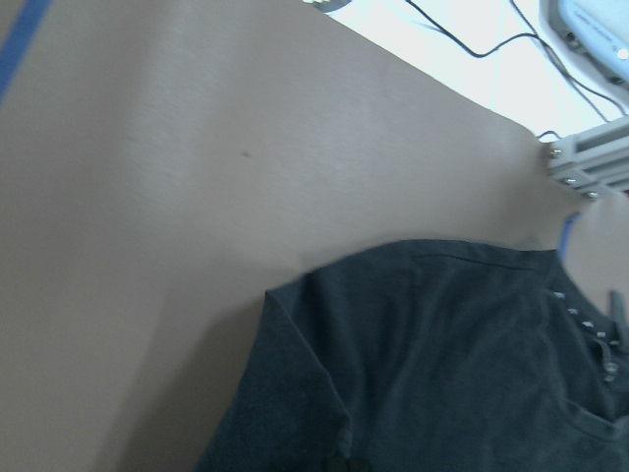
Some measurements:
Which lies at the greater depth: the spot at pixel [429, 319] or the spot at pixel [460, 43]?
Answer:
The spot at pixel [460, 43].
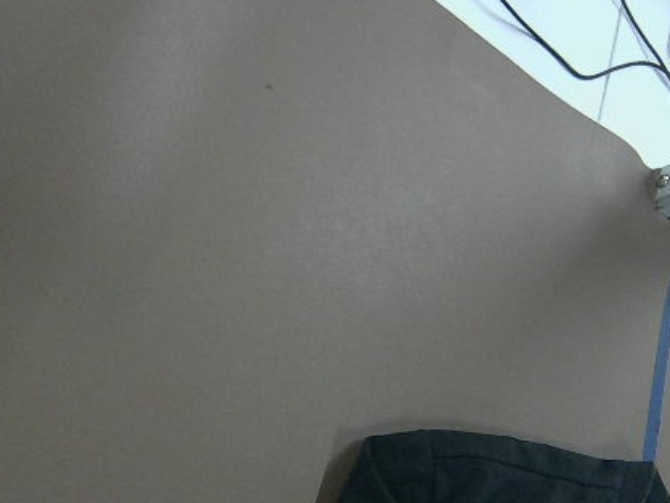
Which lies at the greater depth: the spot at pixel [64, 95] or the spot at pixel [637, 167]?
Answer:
The spot at pixel [637, 167].
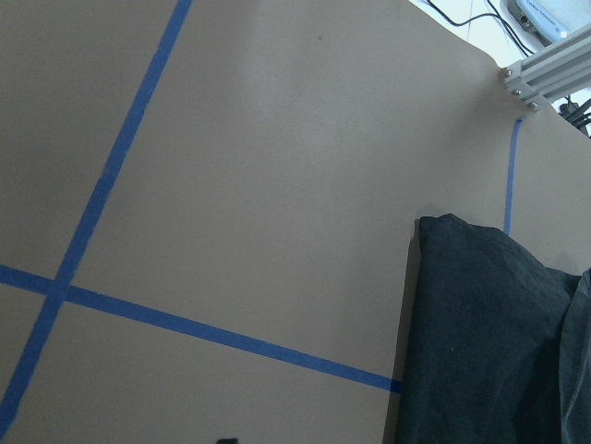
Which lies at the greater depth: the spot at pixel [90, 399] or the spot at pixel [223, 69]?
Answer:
The spot at pixel [223, 69].
